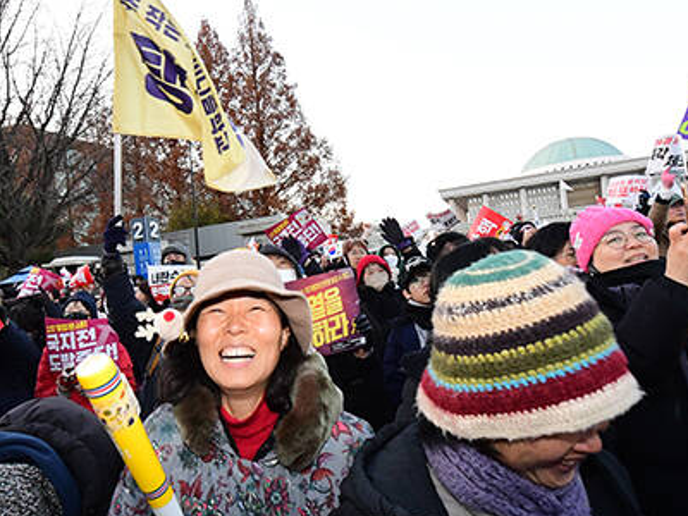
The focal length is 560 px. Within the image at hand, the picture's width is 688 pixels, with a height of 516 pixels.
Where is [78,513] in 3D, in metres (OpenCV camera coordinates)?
(-0.70, 0.67, 1.40)

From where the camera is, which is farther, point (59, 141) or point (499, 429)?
point (59, 141)

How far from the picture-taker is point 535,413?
1228 mm

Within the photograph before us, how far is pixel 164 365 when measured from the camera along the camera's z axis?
190cm

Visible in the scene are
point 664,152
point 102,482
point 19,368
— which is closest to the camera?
point 102,482

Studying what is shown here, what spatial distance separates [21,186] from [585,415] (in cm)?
1874

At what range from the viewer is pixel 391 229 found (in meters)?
7.75

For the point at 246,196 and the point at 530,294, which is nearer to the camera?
the point at 530,294

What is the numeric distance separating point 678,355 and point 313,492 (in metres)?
1.34

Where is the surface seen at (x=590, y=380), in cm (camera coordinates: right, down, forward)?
(53, 27, 126)

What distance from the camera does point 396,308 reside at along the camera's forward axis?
558cm

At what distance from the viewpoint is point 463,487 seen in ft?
4.10

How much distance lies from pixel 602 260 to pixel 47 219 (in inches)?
700

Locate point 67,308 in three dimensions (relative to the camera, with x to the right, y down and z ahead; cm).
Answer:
(-247, 45, 486)

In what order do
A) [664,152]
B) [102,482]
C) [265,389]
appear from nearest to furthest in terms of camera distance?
[102,482]
[265,389]
[664,152]

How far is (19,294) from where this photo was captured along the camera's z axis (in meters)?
5.16

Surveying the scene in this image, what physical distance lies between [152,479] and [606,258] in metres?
2.35

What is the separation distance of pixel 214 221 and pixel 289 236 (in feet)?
63.5

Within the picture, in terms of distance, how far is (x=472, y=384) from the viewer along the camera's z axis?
4.15ft

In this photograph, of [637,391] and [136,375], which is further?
[136,375]

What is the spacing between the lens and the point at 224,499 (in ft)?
5.48

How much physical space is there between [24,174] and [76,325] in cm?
1608

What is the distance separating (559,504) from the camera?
1289 millimetres
